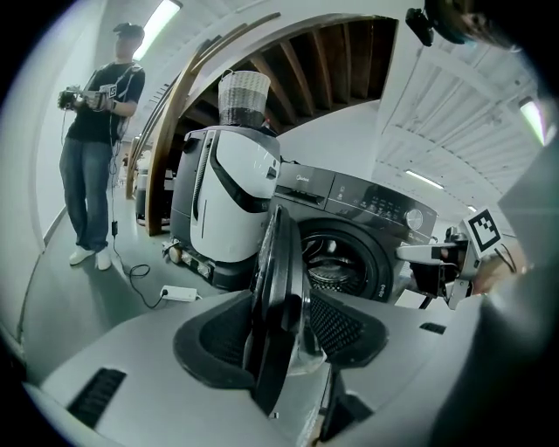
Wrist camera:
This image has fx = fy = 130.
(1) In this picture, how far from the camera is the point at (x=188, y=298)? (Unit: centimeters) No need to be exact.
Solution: 66cm, roughly.
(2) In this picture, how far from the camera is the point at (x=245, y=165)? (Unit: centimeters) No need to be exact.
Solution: 68cm, roughly.
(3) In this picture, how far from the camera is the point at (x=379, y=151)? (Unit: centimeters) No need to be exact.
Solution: 268cm, roughly.
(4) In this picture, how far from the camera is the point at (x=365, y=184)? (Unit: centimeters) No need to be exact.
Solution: 36cm, roughly.
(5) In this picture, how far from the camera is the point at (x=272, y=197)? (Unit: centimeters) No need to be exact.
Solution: 50cm, roughly.
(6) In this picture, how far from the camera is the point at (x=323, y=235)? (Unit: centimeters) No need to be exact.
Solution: 44cm, roughly.
